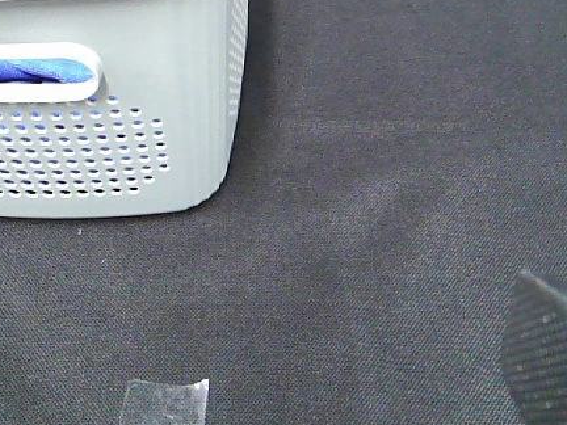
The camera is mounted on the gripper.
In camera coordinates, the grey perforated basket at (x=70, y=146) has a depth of 0.352 meters.
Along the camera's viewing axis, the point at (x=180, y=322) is 0.384 meters out.
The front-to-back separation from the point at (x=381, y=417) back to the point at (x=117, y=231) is 0.058 meters.
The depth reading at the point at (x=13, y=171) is 0.370 meters.
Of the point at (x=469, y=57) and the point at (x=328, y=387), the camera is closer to the point at (x=328, y=387).
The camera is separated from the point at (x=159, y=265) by 0.405 meters.
